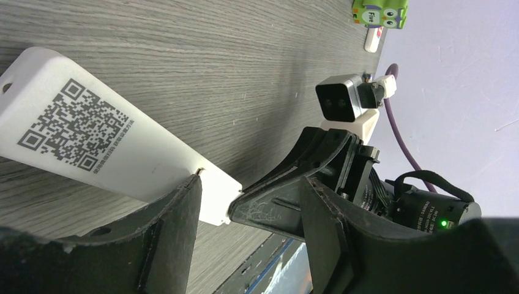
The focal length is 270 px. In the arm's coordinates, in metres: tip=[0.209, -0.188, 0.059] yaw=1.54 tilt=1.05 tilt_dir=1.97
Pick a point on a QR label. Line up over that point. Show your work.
QR label: pixel (78, 127)
Going straight down, the gripper lands at: (212, 165)
Error right in the picture ≈ -0.065 m
Error up in the picture ≈ 0.050 m
Picture right, in the arm's axes = (cos(yaw), sin(yaw)) = (cos(1.54), sin(1.54)) = (0.031, 1.000)
Picture up, in the arm's axes = (-sin(yaw), cos(yaw)) = (-1.000, 0.031)
Move = error right × picture right + error up × picture up = -0.065 × (0.031, 1.000) + 0.050 × (-1.000, 0.031) = (-0.052, -0.063) m
New position = tip + move = (0.209, -0.188) + (-0.052, -0.063) = (0.157, -0.251) m
Distance to move = √((-0.052)² + (-0.063)²) = 0.082 m
Lined up already (within 0.02 m)? 0.082 ≥ 0.02, so no
